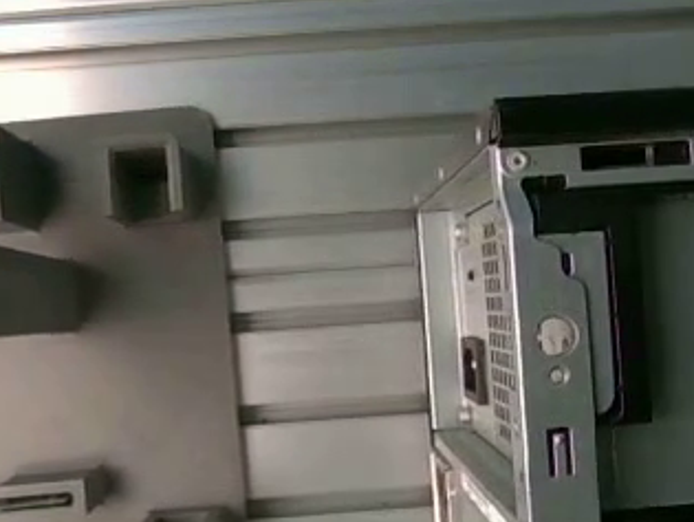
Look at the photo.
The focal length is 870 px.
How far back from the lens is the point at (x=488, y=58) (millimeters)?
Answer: Approx. 383 mm.
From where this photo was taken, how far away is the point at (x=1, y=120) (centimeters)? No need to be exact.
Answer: Approx. 37 cm.
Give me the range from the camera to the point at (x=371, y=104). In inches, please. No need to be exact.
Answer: Approx. 15 in.
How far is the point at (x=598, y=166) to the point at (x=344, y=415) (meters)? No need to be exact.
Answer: Approx. 0.20 m.
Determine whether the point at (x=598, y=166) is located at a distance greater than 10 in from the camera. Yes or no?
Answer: No.
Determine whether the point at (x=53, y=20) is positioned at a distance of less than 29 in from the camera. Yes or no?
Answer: Yes.
